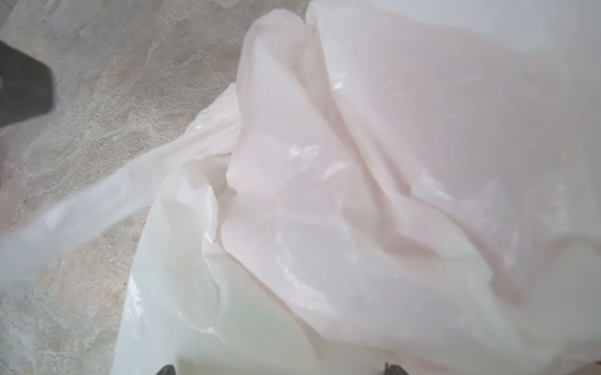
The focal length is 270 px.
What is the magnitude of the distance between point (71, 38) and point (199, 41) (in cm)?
18.7

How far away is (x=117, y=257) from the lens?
0.791 feet

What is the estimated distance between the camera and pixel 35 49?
348mm

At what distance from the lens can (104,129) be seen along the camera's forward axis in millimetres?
289

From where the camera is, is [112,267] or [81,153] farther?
[81,153]

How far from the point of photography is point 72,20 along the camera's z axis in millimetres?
348

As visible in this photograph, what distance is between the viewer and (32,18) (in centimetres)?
36.6

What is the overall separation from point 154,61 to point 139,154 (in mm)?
102

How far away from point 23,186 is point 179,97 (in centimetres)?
20.7

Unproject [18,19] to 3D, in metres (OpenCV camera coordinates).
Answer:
(-0.390, -0.216, 0.371)

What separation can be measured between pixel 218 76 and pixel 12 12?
0.360 metres

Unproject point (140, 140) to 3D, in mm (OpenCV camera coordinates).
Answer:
(-167, -45, 276)

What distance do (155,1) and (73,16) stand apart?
0.124 m

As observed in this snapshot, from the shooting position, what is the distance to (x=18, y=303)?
0.807ft

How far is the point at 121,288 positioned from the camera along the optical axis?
23.1 centimetres

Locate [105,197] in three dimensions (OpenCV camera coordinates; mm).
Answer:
(-199, 10, 263)

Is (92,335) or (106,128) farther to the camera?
(106,128)

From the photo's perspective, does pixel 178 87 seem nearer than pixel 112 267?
No

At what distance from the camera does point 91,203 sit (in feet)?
0.865

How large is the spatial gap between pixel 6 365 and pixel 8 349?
14mm

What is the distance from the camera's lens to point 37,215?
0.272m
